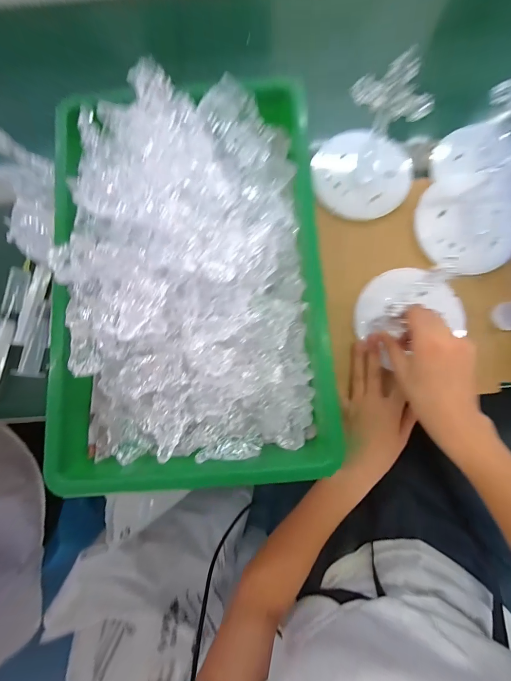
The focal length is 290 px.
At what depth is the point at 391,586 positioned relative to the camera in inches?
14.00

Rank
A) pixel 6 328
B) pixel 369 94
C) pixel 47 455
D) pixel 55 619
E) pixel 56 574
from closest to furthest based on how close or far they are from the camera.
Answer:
pixel 47 455 < pixel 369 94 < pixel 6 328 < pixel 55 619 < pixel 56 574

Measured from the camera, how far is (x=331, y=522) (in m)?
0.343

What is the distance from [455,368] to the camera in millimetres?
252

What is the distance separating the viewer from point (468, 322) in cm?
35.7

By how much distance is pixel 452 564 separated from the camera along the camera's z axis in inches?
15.09

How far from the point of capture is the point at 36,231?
389 mm

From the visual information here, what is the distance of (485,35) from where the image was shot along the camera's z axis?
0.618 meters

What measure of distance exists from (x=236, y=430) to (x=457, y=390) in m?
0.215

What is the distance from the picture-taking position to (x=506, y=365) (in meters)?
0.351

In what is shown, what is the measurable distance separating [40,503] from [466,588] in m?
0.648

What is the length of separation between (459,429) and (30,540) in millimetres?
637

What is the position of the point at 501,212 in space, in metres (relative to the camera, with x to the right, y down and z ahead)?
(0.312, -0.163, 0.352)

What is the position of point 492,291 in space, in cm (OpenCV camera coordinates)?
(30.2, -6.3, 35.9)

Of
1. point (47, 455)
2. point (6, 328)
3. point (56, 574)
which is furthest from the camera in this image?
point (56, 574)

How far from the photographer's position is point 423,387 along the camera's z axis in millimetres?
265

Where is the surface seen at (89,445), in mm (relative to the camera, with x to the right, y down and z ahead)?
(-175, 111, 325)

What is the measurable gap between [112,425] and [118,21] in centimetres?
89.9

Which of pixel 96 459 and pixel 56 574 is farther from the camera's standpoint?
pixel 56 574

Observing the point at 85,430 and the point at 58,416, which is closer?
the point at 58,416

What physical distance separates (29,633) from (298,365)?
0.665 m

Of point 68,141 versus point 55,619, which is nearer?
point 68,141

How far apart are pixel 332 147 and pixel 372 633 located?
54.1 cm
